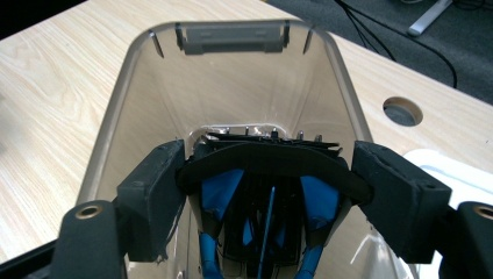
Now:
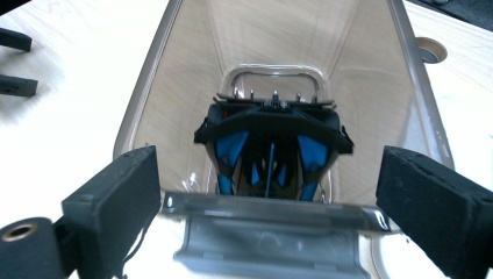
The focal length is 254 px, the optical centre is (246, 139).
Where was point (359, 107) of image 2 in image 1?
hidden
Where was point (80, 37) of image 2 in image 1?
[48, 88]
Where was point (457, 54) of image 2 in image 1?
[432, 116]
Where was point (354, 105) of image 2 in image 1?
hidden
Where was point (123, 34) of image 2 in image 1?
[95, 86]
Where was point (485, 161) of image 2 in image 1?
hidden
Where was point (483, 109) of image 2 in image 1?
[459, 179]
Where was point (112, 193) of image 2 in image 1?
on the gripper
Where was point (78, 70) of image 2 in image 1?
[42, 127]
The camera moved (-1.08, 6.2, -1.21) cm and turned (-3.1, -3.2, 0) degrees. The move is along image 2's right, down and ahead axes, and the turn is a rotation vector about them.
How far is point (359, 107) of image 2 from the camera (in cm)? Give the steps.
In image 1: hidden, so can't triangulate
Estimated depth ≈ 28.8 cm
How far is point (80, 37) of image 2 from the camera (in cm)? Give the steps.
In image 1: (48, 88)
Lens distortion: small
Corrected for the turn = (48, 88) rotated by (3.1, 3.2, 0) degrees = (68, 76)
Disparity in y = 76 − 37 = 39 px
Pixels from centre = 76 − 139 = -63 px
Depth = (focal length × move down − pixels from centre × move ahead) ÷ disparity = (254 × 6.2 − (-63) × (-1.21)) ÷ 39 = (1574.8 − 76.23) ÷ 39 = 1498.57 ÷ 39 = 38.4 cm
